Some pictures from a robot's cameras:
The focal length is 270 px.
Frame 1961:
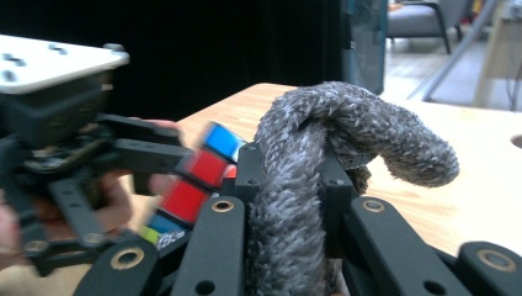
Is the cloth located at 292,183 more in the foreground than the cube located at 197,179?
Yes
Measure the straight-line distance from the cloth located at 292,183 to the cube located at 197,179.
approx 2.5 inches
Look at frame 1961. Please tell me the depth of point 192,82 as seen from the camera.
The depth is 47.1 inches.
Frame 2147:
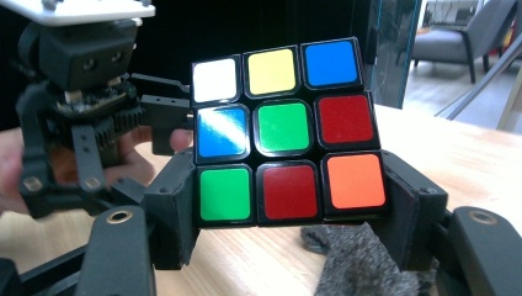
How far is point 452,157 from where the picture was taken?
About 13.4 inches.
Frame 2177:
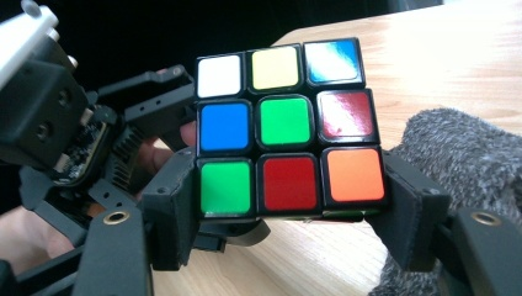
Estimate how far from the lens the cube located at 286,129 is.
Somewhere near 3.2 inches.
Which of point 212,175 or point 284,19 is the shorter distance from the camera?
Pretty sure it's point 212,175.
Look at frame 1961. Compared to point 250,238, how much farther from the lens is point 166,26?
Point 166,26 is farther by 39.0 inches.
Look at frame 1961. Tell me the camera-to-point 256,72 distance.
About 58.7 inches from the camera.
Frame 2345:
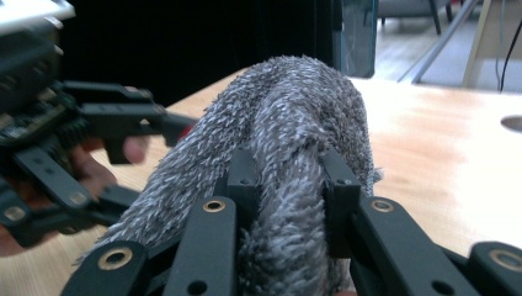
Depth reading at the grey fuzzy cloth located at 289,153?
It's 3.1 inches away.
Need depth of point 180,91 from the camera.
46.4 inches.
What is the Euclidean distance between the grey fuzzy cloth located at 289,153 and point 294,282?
The distance is about 1.4 inches.
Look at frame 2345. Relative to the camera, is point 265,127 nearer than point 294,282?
No
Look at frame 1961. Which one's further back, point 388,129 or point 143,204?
The farther one is point 143,204.
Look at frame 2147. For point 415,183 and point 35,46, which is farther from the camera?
Point 35,46 is more distant.
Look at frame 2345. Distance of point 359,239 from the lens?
The depth is 2.7 inches.
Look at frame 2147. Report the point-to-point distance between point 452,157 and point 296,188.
~14.0 inches
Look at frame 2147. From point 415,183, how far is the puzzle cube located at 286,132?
It comes to 1.5 inches.
